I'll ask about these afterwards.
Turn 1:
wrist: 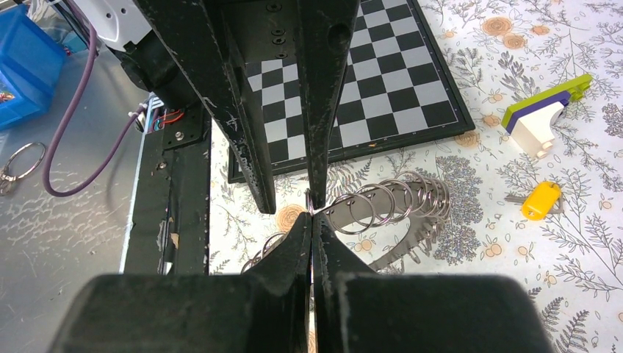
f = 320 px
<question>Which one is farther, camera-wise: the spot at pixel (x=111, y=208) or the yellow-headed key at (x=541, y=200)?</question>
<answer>The spot at pixel (x=111, y=208), I'd say.</answer>
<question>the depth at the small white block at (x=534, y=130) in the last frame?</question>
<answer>340 millimeters, roughly.</answer>
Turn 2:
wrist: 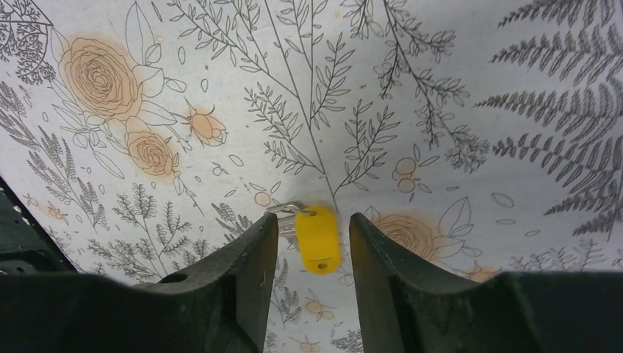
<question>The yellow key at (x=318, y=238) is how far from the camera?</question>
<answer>I'd estimate 169 millimeters.</answer>
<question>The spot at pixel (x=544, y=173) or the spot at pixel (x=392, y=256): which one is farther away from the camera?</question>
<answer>That would be the spot at pixel (x=544, y=173).</answer>
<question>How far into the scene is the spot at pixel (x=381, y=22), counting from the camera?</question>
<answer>About 122 millimeters.</answer>
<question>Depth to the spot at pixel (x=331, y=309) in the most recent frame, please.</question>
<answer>Somewhere near 212 millimeters.</answer>
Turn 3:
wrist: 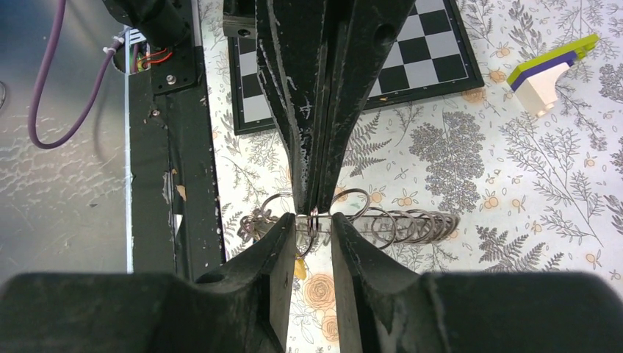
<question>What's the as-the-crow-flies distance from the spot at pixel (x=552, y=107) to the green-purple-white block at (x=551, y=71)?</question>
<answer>The distance is about 44 millimeters.</answer>
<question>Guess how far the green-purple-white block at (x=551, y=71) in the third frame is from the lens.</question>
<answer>I'd say 361 millimeters.</answer>
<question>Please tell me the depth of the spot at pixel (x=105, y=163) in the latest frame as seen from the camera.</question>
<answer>About 452 millimeters from the camera.</answer>
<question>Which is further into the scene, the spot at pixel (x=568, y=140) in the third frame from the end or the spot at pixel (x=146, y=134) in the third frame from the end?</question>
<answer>The spot at pixel (x=146, y=134) in the third frame from the end is deeper.</answer>
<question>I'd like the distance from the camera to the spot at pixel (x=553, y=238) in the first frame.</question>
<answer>Depth: 315 millimeters.</answer>
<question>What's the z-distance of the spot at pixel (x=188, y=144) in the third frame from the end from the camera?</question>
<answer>The camera is 501 millimeters from the spot at pixel (x=188, y=144) in the third frame from the end.</answer>
